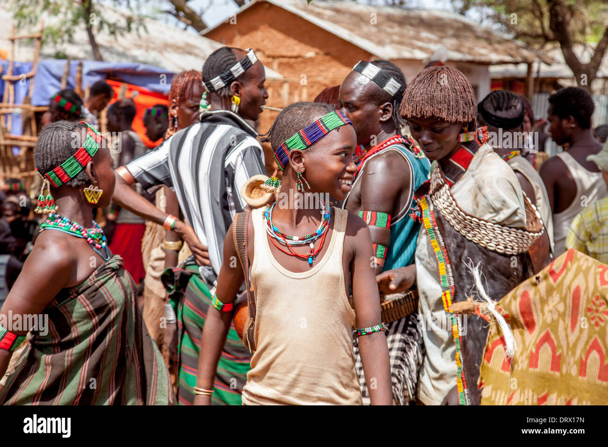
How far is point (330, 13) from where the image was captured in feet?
47.3

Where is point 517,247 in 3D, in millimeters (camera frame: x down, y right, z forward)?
(113, 1022, 2869)

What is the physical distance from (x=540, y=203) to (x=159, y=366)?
2.87 m

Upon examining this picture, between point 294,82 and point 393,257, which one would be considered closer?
point 393,257

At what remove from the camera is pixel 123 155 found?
20.5ft

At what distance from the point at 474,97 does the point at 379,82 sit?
60 cm

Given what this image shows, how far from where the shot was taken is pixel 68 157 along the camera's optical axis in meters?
2.57

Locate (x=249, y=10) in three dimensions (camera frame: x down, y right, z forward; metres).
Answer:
(-4.92, -1.25, 13.88)

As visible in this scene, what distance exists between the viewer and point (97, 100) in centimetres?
742

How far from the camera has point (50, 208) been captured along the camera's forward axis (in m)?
2.59

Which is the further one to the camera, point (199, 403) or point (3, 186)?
point (3, 186)

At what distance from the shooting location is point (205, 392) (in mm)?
2629

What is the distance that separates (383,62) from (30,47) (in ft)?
32.4

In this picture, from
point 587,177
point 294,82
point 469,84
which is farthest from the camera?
point 294,82

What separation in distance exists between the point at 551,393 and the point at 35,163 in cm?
236

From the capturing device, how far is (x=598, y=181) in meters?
5.07

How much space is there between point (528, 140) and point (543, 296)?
3.11 m

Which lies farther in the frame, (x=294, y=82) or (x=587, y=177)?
(x=294, y=82)

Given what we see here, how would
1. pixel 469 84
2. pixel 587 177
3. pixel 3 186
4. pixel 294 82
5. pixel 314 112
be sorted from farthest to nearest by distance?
pixel 294 82 > pixel 3 186 > pixel 587 177 > pixel 469 84 > pixel 314 112

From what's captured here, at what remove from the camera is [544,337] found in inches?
97.0

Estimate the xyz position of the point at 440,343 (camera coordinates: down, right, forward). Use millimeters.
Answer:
(645, 733, 3225)

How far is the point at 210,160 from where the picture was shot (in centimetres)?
335

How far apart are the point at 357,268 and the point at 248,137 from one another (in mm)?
1296
